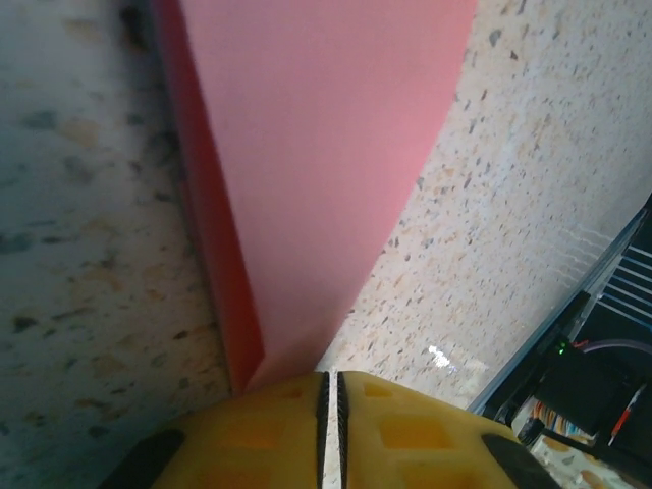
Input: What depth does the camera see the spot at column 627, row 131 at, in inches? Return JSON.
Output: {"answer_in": 8.3}
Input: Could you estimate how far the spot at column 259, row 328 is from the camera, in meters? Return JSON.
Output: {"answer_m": 0.063}
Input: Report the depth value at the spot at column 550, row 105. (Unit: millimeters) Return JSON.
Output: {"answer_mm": 118}
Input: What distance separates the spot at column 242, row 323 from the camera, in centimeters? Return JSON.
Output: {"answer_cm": 6.1}
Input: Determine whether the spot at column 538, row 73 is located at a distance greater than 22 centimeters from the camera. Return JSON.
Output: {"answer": false}
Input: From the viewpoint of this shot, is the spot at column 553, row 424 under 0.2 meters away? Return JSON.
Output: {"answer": false}
